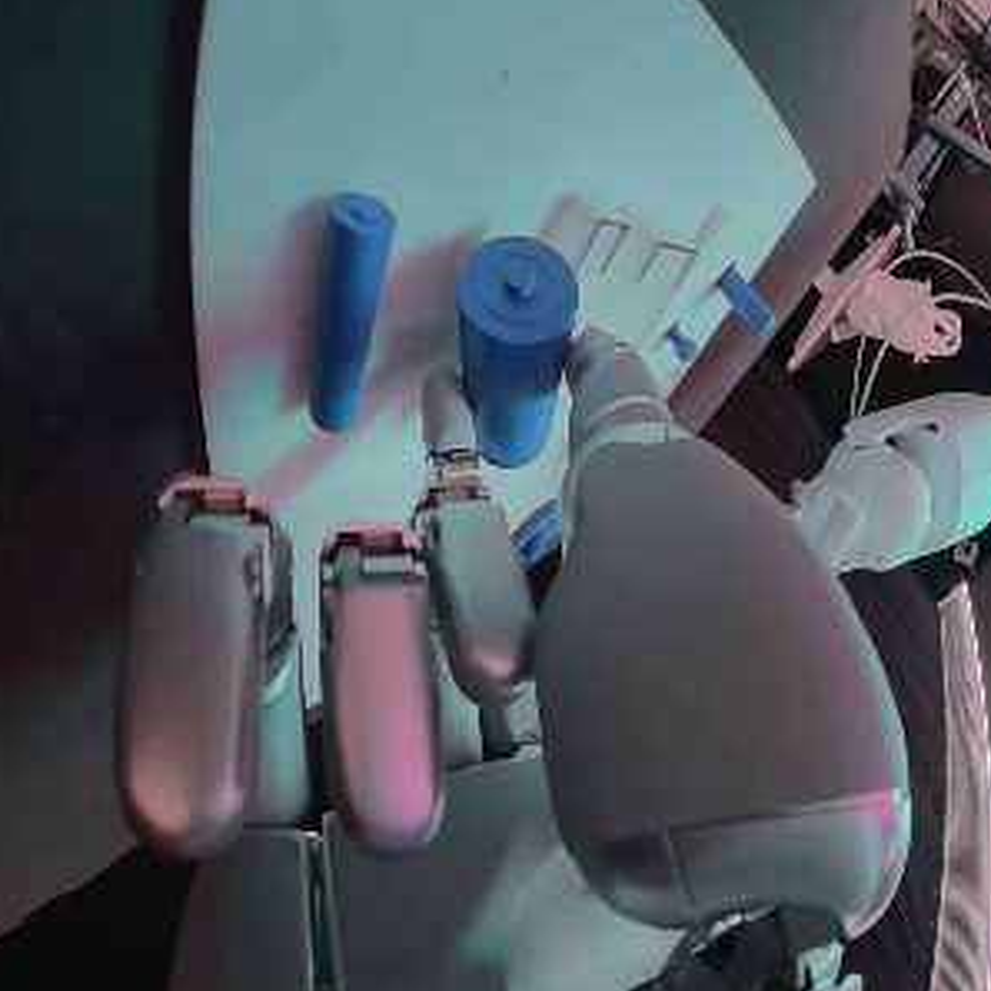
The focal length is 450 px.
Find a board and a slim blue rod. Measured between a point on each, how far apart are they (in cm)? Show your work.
Board: pixel (430, 1), depth ≈ 6.4 cm
Slim blue rod: pixel (347, 307), depth ≈ 8.7 cm
Gap across the image ≈ 4.8 cm
Depth gap = 8.7 - 6.4 = 2.3 cm
Distance = √(gap across the image² + depth gap²) = √(4.8² + 2.3²) = 5.3 cm
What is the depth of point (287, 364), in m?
0.10
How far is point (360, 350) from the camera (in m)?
0.10
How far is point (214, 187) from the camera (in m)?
0.06
